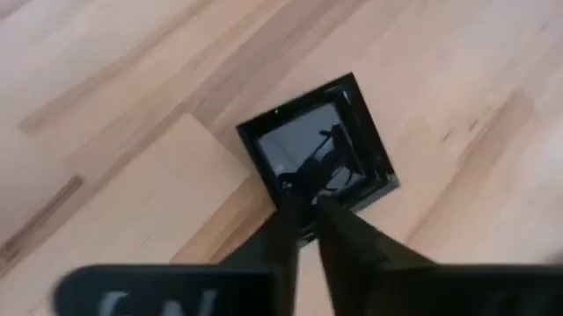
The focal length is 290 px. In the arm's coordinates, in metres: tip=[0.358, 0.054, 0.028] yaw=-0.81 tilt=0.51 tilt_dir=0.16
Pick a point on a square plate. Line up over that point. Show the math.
Square plate: at (317, 145)
Spot straight below the gripper: (282, 203)
Offset right in the picture ≈ 0.011 m
Offset up in the picture ≈ 0.026 m
Picture right, in the arm's axes = (cos(yaw), sin(yaw)) = (cos(-0.81), sin(-0.81)) = (0.689, -0.724)
Picture up, in the arm's axes = (-sin(yaw), cos(yaw)) = (0.724, 0.689)
Move = offset right * picture right + offset up * picture up = 0.011 * (0.689, -0.724) + 0.026 * (0.724, 0.689) = (0.026, 0.010) m
New position = tip + move = (0.358, 0.054) + (0.026, 0.010) = (0.384, 0.064) m
Length of the move = sqrt(0.026^2 + 0.010^2) = 0.028 m
Lined up before the move (within 0.02 m)? 0.028 >= 0.02, so no
